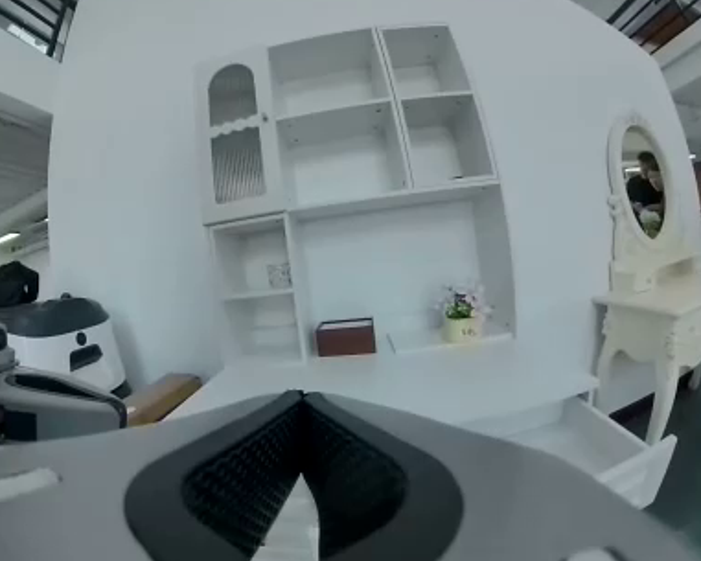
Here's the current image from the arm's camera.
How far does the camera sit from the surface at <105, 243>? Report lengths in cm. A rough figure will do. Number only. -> 110
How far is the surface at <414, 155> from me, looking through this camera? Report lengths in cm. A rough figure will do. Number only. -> 104
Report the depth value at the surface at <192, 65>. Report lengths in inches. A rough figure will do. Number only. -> 39
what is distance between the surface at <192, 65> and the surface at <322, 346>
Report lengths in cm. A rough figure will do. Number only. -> 144
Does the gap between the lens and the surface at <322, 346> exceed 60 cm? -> yes
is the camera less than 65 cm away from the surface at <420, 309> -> no
